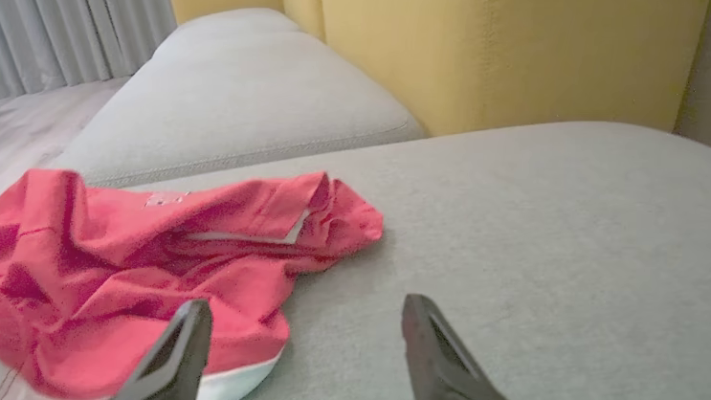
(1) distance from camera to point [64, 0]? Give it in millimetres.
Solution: ~3230 mm
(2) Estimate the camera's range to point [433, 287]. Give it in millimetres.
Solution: ~258 mm
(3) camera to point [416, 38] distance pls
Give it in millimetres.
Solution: ~774 mm
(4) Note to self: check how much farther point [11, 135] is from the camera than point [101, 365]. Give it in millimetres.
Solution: ~2082 mm
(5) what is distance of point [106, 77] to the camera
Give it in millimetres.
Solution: ~3458 mm
